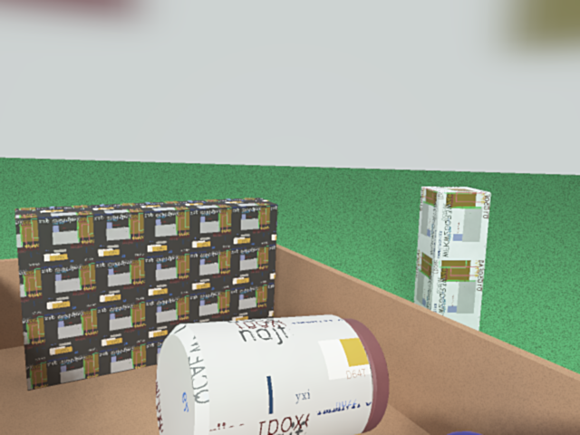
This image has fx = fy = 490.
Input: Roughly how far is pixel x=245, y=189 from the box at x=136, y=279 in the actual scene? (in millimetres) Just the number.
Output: 2091
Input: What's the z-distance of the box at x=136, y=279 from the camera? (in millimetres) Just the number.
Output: 567
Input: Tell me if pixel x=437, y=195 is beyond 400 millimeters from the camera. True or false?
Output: true
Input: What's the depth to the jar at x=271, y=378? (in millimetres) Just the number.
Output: 288
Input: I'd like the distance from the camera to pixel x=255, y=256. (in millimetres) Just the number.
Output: 637
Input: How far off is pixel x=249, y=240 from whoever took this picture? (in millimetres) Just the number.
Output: 628
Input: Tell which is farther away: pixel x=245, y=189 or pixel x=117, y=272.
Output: pixel x=245, y=189
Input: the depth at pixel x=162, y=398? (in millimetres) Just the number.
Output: 318
